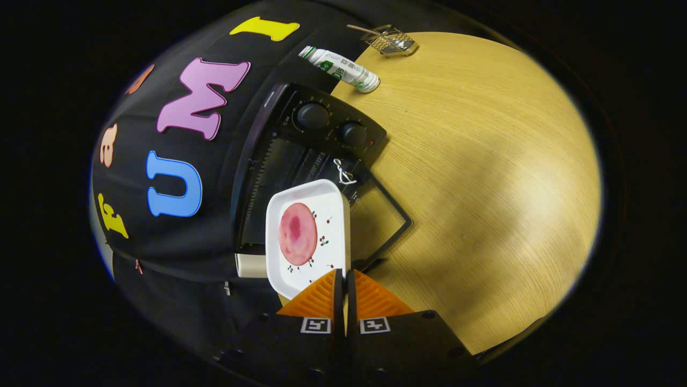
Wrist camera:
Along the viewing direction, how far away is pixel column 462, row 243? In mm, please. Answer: 176
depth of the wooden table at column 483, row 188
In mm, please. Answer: 163
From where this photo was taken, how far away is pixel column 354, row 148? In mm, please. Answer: 243
